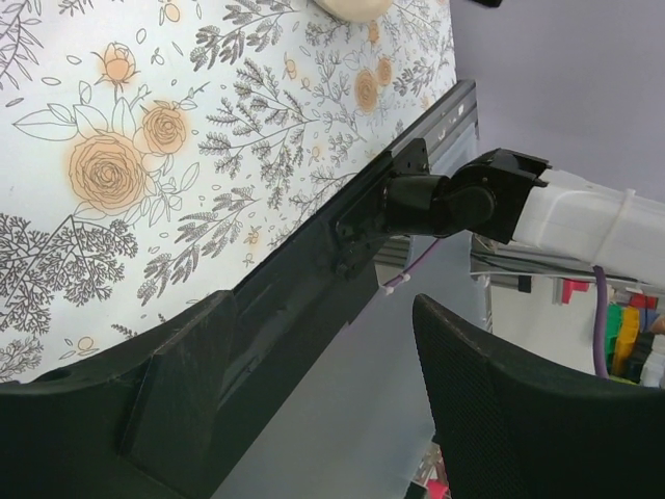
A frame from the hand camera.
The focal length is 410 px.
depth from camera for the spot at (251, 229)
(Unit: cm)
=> 29.6 centimeters
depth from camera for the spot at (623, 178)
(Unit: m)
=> 0.563 meters
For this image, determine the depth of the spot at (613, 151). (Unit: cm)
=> 55.2 centimeters
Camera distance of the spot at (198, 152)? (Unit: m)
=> 0.252 meters
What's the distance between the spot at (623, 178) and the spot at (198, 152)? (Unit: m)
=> 0.587 meters
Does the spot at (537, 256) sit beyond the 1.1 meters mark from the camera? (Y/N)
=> N
